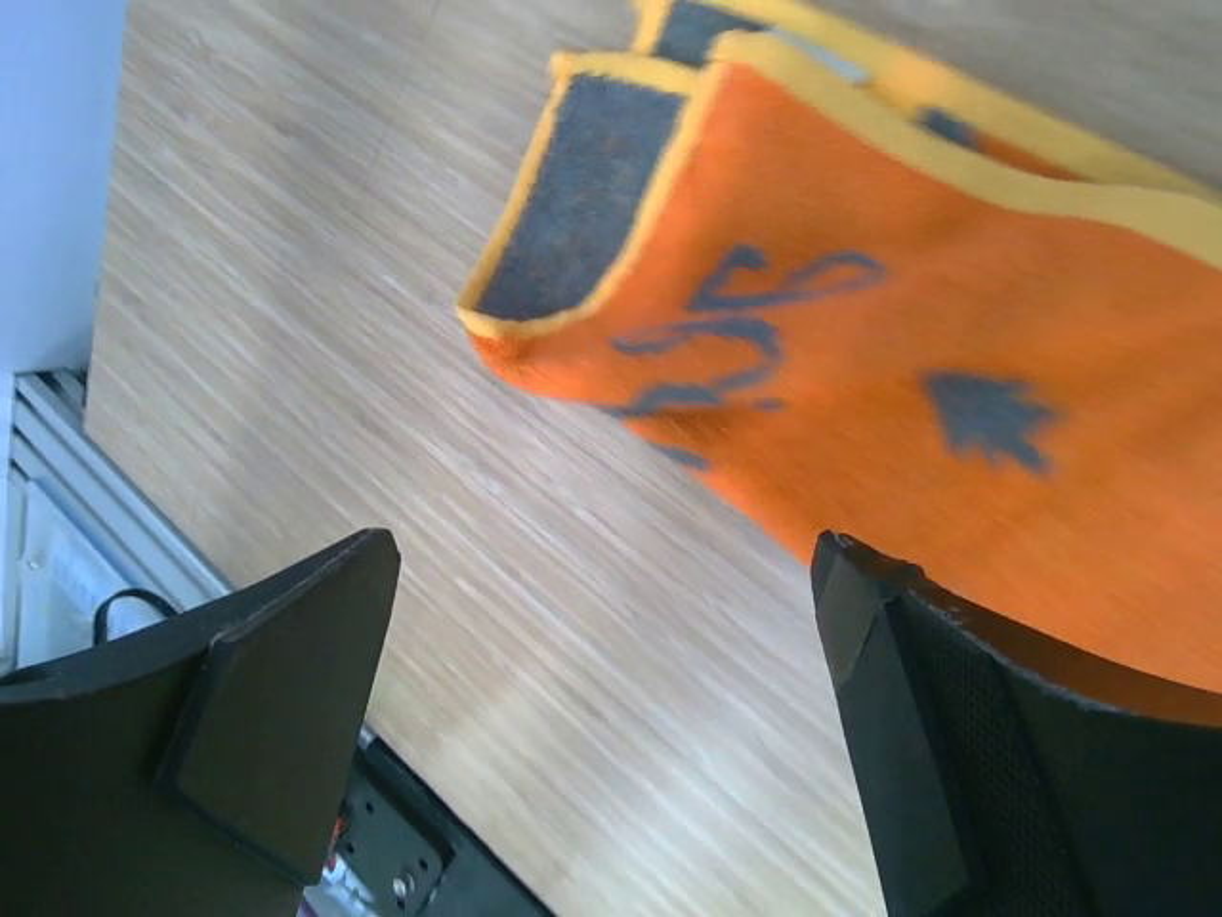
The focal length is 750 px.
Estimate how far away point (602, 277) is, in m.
0.240
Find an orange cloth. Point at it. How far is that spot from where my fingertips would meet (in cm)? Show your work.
Where the fingertips would meet: at (599, 548), depth ≈ 14.9 cm
Orange cloth: at (917, 346), depth ≈ 19.8 cm
Ahead = object depth - fingertip depth = 19.8 - 14.9 = 4.9 cm
Right of the fingertips ≈ 8.3 cm
Down from the fingertips ≈ -4.7 cm
Straight-line distance = sqrt(ahead^2 + right^2 + down^2) = sqrt(4.9^2 + 8.3^2 + (-4.7)^2) = 10.7 cm
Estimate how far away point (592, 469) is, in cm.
27.4
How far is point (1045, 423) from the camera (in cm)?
18.7
